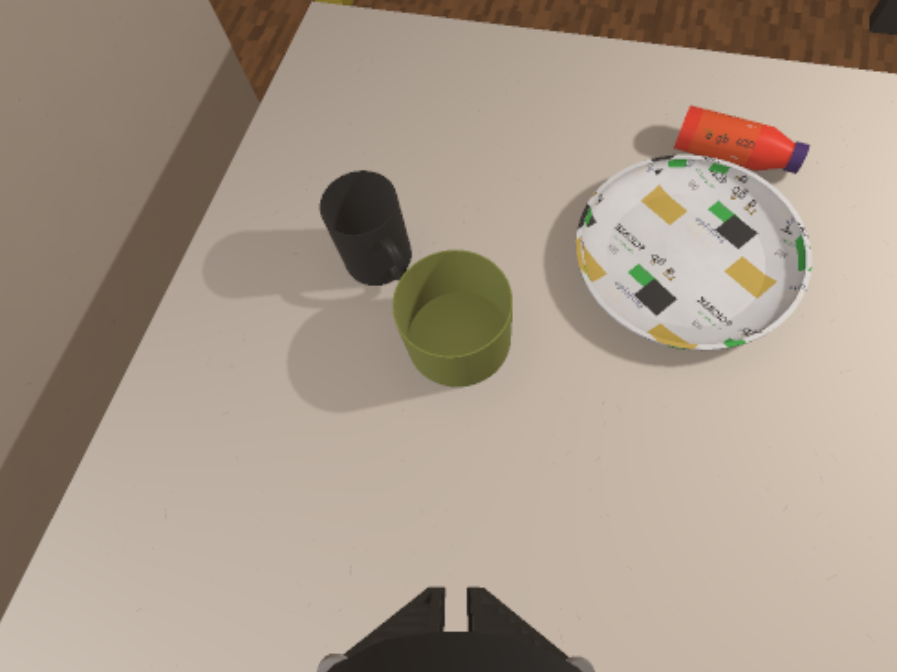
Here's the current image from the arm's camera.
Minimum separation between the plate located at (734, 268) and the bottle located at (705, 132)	0.009 meters
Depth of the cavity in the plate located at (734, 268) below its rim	0.022 meters
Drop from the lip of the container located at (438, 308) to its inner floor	0.077 meters
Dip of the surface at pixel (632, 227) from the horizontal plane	0°
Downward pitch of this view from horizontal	65°
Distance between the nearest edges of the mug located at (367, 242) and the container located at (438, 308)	0.013 meters
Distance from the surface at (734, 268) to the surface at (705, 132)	0.148 meters
